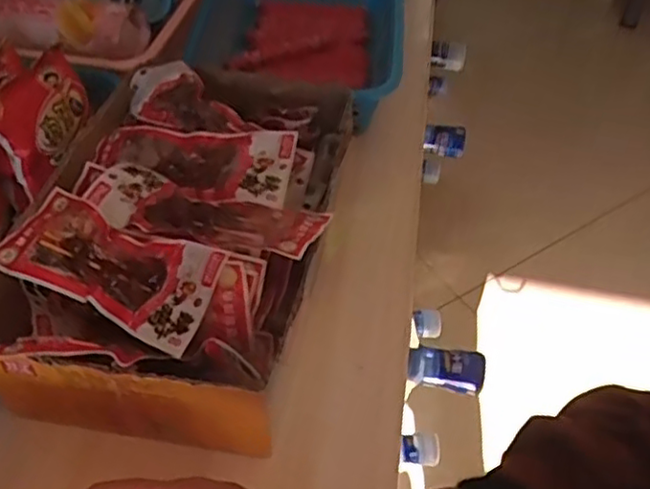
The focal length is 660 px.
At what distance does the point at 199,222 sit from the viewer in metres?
0.545

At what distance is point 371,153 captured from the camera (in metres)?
0.834

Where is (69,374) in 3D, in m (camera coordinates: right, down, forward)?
(-0.184, 0.093, 0.479)

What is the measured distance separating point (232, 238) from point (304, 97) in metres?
0.224

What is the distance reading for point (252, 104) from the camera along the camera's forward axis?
711 millimetres

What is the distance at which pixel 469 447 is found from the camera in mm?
1303

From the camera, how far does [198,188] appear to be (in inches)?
23.74

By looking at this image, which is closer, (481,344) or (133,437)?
(133,437)

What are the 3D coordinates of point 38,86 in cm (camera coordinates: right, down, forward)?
(-26.6, -14.7, 62.0)

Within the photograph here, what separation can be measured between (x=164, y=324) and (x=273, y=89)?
314mm

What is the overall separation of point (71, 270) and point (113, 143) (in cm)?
17.9

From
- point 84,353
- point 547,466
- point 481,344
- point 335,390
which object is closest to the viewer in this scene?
point 547,466

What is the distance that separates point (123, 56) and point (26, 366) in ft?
1.319

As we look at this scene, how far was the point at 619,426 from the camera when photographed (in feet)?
1.082

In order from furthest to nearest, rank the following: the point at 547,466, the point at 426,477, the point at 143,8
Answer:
1. the point at 426,477
2. the point at 143,8
3. the point at 547,466

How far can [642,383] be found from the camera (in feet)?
6.263

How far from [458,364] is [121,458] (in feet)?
1.504

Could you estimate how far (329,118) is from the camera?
27.50 inches

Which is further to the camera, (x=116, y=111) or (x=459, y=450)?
(x=459, y=450)

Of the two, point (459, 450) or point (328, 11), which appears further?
point (459, 450)

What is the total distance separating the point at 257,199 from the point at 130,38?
31.4cm

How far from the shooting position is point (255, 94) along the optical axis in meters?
0.700

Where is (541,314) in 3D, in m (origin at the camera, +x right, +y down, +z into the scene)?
(0.566, 0.184, 1.714)
